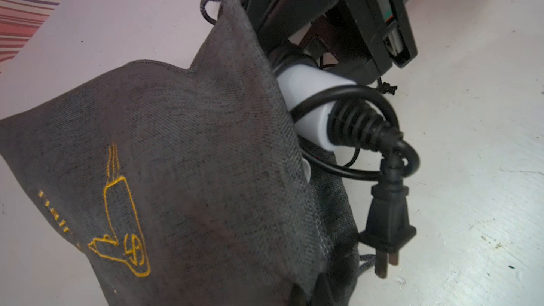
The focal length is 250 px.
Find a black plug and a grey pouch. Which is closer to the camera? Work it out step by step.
Black plug: pixel (387, 231), depth ≈ 10.5 cm
Grey pouch: pixel (155, 163), depth ≈ 14.0 cm
Depths: 10.5 < 14.0
Answer: black plug
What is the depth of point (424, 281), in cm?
19.1
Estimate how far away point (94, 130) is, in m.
0.182
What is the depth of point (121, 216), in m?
0.163
